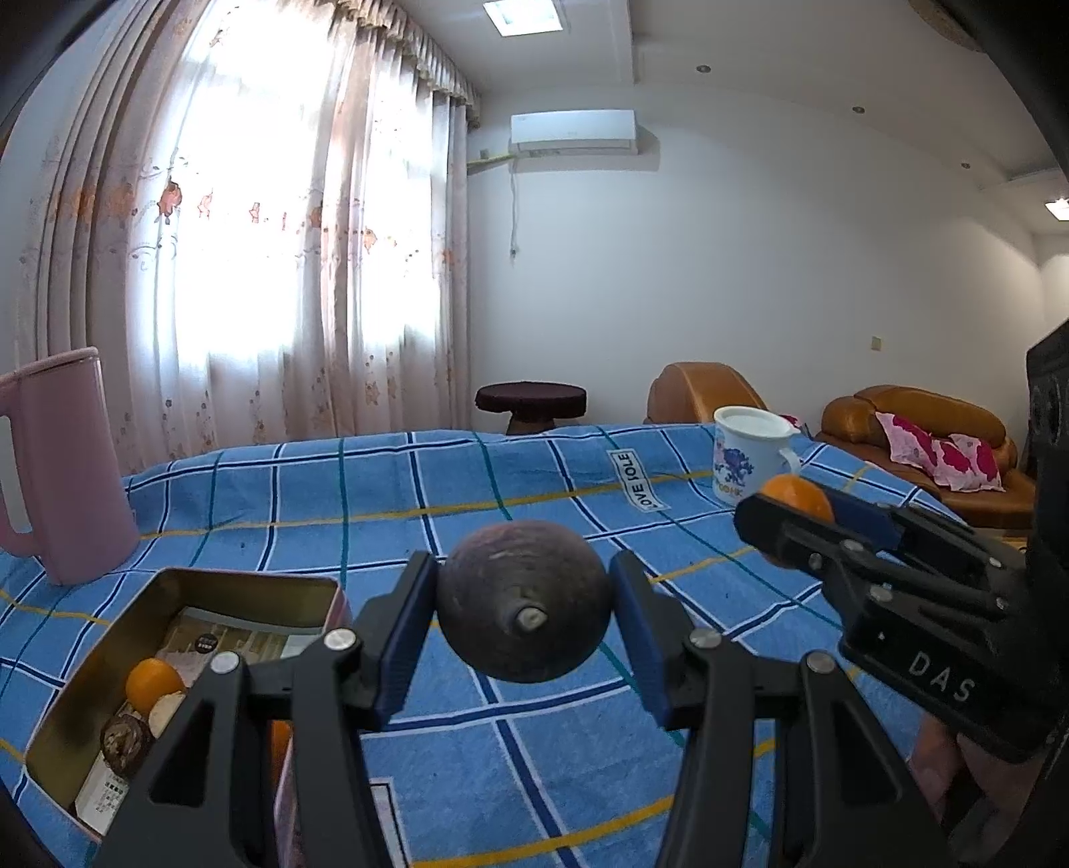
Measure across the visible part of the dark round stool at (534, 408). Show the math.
Physical span ≈ 57.2 cm
Endpoints: (478, 408), (586, 408)
Span in the image = 586 - 478 = 108 px
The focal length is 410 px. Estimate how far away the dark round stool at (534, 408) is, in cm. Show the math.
Distance = focal length · physical span / span in the image = 410 · 57.2 / 108 = 217.1 cm
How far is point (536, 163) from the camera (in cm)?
216.2
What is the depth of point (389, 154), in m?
1.446
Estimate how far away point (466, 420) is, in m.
2.554
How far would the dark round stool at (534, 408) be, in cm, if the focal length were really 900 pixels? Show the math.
Distance = focal length · physical span / span in the image = 900 · 57.2 / 108 = 476.7 cm
